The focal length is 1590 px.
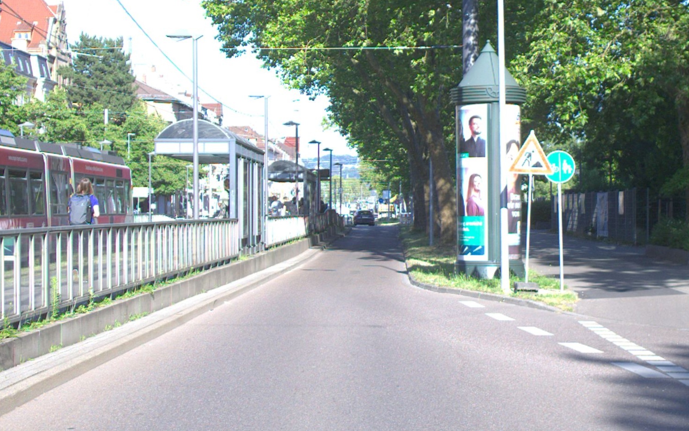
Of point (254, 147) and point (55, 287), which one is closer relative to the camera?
point (55, 287)

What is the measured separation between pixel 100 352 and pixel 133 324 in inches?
95.9

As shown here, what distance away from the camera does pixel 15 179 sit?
38276 mm

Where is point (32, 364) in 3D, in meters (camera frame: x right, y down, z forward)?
(-2.80, 1.32, 14.30)

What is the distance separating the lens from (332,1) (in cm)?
5131

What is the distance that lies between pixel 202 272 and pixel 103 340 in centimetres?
949

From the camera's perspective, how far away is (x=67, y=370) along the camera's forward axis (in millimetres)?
15015

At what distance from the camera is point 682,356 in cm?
1907

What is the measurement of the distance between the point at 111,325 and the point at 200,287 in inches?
318

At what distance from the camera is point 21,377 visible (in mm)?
13803

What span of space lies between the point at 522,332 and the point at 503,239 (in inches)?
478

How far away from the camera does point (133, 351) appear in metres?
17.4

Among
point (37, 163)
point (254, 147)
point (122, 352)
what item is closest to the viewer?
point (122, 352)

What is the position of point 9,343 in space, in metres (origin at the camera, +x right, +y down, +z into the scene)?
(-2.91, 1.10, 13.81)

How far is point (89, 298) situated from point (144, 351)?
34.3 inches

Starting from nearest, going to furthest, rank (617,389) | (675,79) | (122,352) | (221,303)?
(617,389), (122,352), (221,303), (675,79)

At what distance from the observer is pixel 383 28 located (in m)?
58.3

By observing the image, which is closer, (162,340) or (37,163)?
(162,340)

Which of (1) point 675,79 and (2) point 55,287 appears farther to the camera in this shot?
(1) point 675,79

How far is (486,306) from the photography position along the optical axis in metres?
29.0

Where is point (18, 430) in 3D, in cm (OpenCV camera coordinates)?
(-243, 159, 1183)

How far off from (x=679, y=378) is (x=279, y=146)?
31.3 metres

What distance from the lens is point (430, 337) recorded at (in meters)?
21.7
